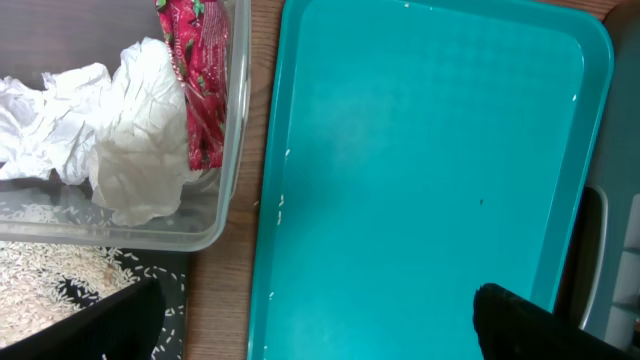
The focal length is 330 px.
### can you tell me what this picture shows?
an empty teal tray sits on a wooden surface beside a clear container holding crumpled white paper and a red wrapper, with spilled white grains at the lower left and a grey bin-like thing on the right.

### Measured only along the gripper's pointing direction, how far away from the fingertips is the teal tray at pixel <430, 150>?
21.1 cm

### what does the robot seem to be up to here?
it might be tidying up by putting trash into a container, but it's hard to be sure from this one picture.

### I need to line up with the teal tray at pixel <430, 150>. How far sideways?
Right 10.2 cm

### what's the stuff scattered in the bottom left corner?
it looks like grains of white rice on a dark surface.

